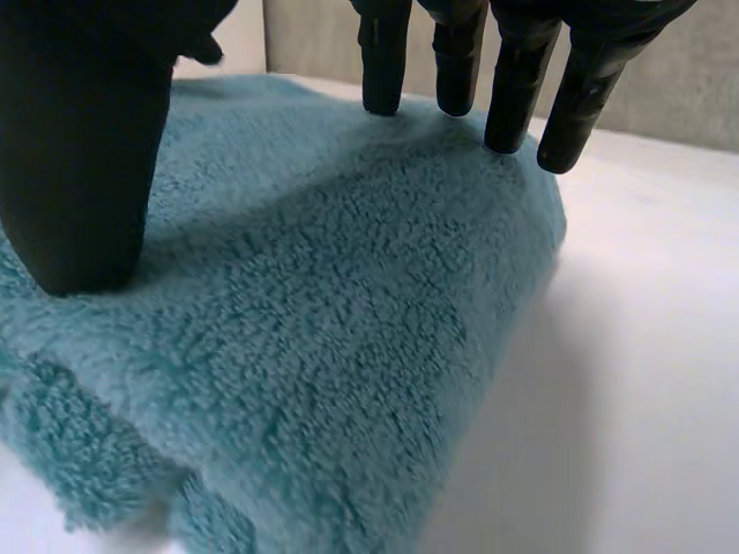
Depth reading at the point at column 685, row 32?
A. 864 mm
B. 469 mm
B
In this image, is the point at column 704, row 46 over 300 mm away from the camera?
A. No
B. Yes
B
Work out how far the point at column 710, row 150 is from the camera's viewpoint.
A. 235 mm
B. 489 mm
B
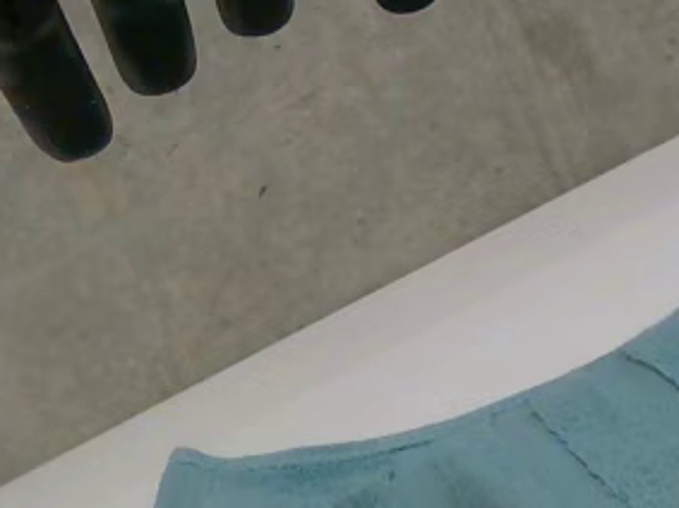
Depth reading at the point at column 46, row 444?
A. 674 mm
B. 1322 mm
A
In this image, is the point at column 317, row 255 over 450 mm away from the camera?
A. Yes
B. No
A
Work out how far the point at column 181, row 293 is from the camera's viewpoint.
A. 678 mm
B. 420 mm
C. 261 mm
A
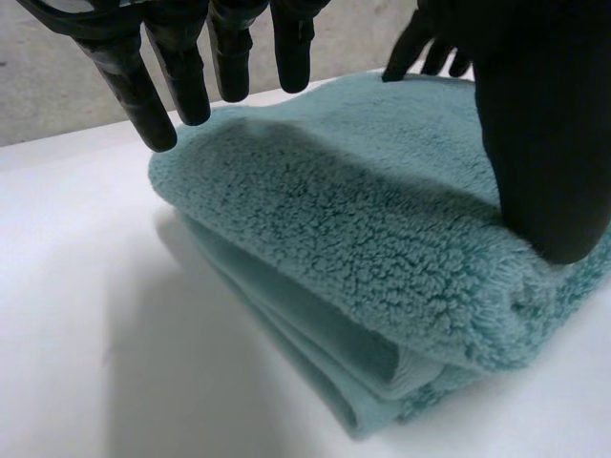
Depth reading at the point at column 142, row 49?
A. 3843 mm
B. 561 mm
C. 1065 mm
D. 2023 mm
B
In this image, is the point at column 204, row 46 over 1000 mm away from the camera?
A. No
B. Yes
A
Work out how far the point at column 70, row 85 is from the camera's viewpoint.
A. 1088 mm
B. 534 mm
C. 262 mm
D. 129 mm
B
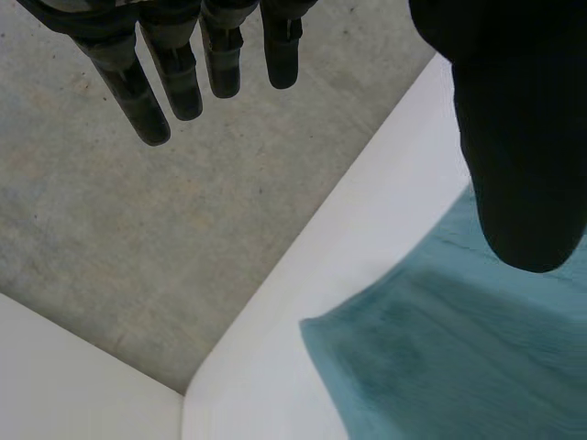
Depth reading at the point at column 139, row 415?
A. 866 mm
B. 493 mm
B
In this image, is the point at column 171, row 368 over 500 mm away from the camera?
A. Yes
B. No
A
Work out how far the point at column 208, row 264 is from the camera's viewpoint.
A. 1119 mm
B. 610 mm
B
